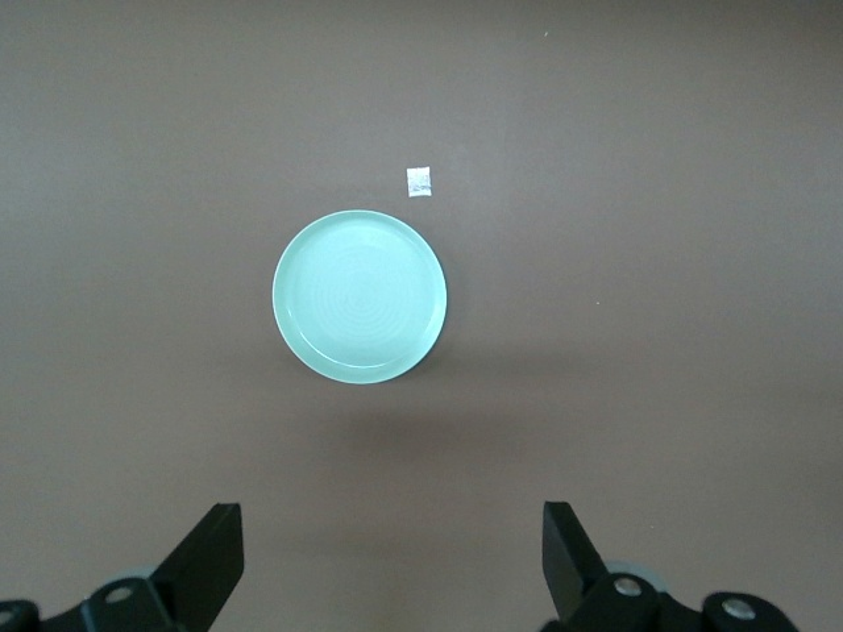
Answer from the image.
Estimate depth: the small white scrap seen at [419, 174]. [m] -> 0.534 m
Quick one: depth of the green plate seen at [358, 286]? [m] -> 0.550 m
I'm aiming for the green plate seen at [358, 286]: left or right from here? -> Left
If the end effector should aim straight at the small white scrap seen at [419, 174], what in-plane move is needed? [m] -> 0.003 m right / 0.183 m up
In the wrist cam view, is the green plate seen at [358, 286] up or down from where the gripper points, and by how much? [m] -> 0.066 m up
